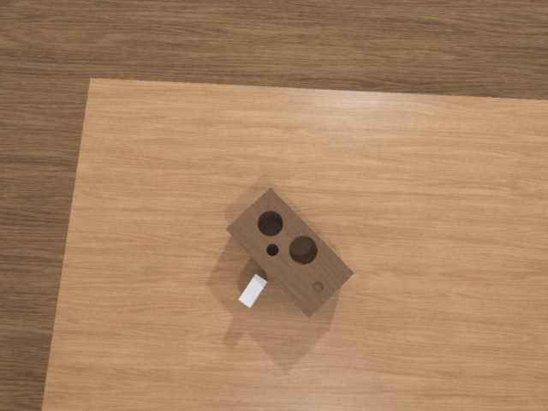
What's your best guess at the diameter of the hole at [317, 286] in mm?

13 mm

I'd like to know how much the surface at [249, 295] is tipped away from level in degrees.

1°

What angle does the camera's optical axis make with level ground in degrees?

79°

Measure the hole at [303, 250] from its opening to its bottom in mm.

27 mm

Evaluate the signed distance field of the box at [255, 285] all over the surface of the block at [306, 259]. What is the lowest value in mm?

7 mm

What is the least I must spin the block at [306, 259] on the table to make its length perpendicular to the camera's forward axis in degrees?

46°

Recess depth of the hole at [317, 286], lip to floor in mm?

3 mm

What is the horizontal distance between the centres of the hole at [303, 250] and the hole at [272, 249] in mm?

38 mm

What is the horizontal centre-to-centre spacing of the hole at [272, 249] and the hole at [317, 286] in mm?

70 mm

